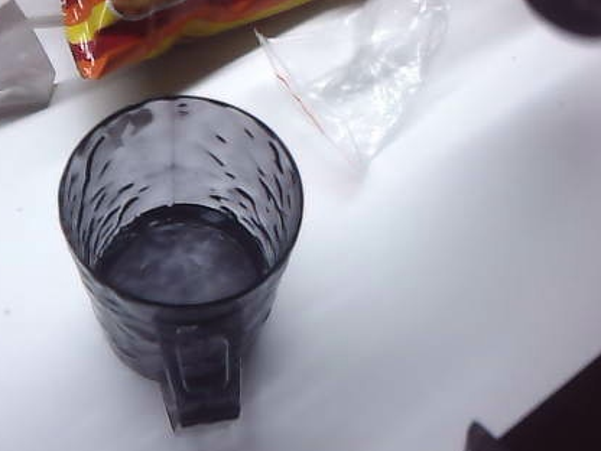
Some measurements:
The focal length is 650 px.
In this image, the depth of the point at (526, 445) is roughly 28.5cm.
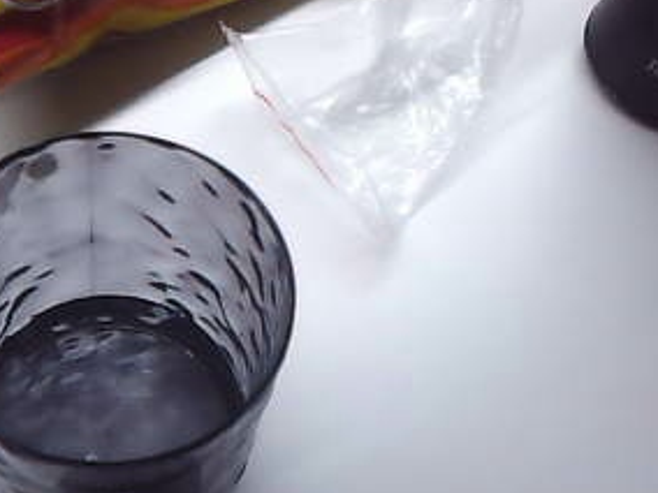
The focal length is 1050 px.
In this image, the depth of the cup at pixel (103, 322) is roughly 29.3cm.
